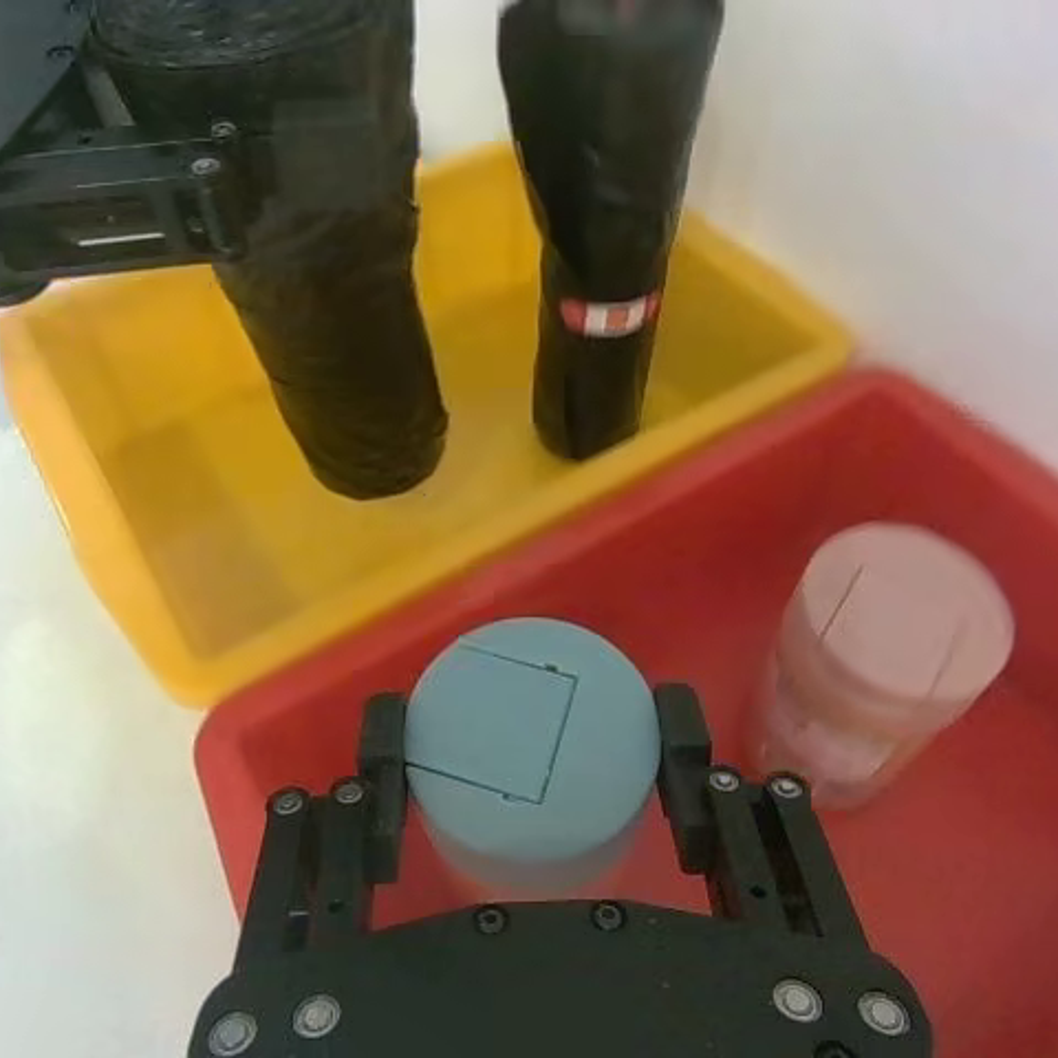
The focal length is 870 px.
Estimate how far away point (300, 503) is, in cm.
33.1
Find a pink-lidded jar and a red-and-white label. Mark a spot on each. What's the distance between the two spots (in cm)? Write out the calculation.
Pink-lidded jar: pixel (898, 622), depth ~ 20.5 cm
Red-and-white label: pixel (622, 318), depth ~ 28.3 cm
Gap in the image plane ~ 10.6 cm
Depth gap = 28.3 - 20.5 = 7.8 cm
Distance = sqrt(gap in the image plane**2 + depth gap**2) = sqrt(10.6**2 + 7.8**2) = 13.2 cm
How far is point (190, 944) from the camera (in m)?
0.242
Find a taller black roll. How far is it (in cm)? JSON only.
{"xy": [309, 76], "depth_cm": 15.1}
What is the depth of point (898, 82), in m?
0.243
